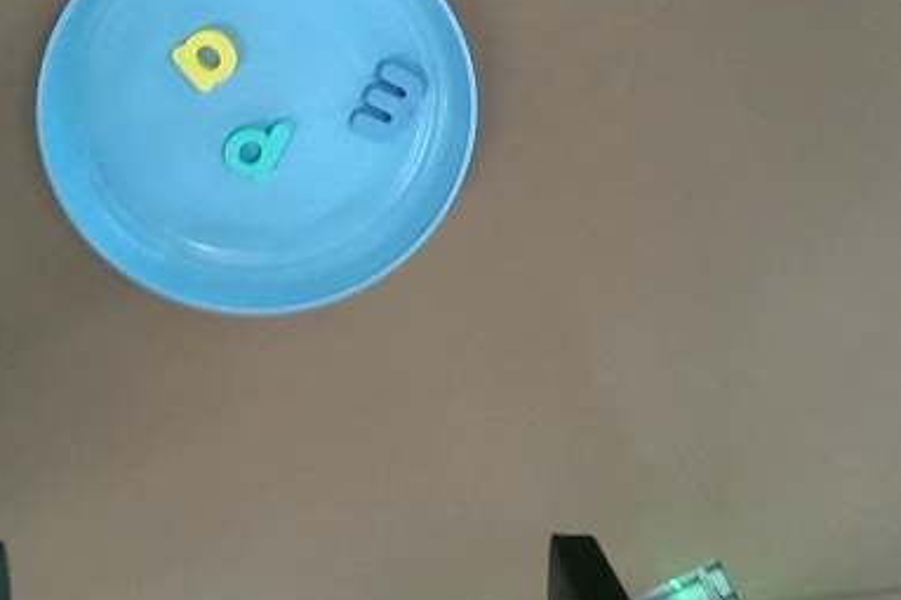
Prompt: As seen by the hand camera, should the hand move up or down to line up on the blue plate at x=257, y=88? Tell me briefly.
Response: Should be up.

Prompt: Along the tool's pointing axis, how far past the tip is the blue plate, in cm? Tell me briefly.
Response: 26.9 cm along the approach axis.

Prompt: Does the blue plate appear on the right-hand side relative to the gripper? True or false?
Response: False.

